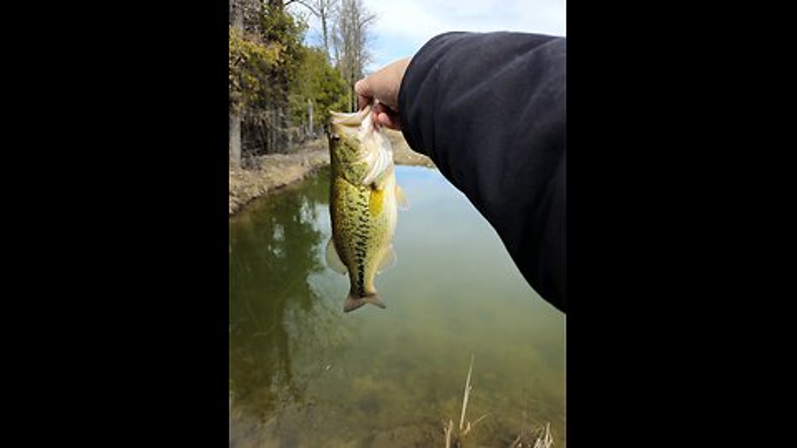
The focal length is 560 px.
**Okay, and how long is the fish?**
12.6 inches

**What depth would a depth sensor at the camera report for the fish?**
36.2 inches

